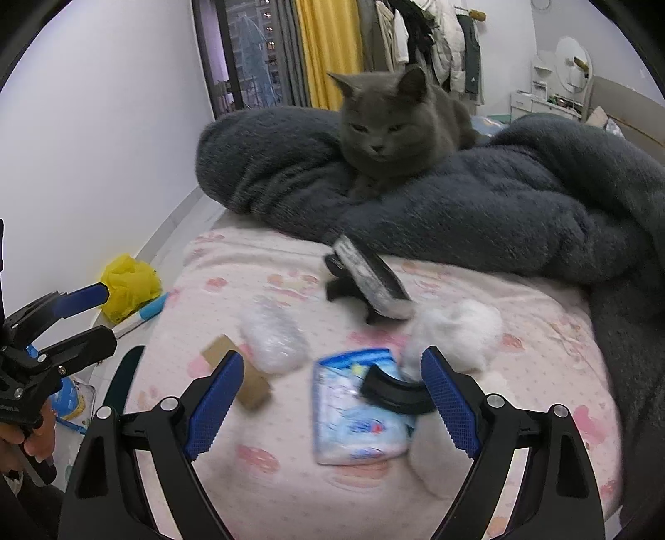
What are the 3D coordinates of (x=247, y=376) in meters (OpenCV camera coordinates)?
(-0.049, 0.055, 0.135)

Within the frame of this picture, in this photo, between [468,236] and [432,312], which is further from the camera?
[468,236]

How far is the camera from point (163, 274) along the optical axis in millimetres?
1056

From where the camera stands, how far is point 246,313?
0.18 meters

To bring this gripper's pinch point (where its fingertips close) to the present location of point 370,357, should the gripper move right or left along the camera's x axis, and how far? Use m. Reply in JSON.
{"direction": "right", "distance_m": 0.024}

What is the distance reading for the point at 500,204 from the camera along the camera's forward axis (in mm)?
197

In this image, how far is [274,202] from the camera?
0.29m

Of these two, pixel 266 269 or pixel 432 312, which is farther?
pixel 266 269

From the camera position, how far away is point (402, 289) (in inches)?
7.00

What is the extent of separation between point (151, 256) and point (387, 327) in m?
1.44

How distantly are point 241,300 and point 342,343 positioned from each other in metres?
0.10

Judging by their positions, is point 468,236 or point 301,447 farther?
point 468,236

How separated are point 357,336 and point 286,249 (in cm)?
14.0

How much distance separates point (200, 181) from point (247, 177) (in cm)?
9.2

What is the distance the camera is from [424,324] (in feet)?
0.46

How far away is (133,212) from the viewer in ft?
3.39

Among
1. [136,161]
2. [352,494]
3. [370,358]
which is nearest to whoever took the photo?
[352,494]

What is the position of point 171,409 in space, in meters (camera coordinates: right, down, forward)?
(-0.053, 0.043, 0.065)

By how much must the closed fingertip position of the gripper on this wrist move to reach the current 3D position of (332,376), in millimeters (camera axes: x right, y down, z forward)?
(-1, 24, 24)

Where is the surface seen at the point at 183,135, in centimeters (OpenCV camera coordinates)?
(-108.0, -105.9, 142.0)

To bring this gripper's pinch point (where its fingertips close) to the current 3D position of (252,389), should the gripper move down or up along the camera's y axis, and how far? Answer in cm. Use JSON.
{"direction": "down", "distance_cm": 2.7}

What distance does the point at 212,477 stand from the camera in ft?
0.37

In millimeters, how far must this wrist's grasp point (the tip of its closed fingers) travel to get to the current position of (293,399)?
57

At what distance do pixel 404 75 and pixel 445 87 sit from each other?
6.634 feet

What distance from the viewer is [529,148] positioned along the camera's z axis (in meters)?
0.23

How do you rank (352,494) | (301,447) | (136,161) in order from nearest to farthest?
(352,494)
(301,447)
(136,161)

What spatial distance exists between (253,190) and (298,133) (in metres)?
0.09
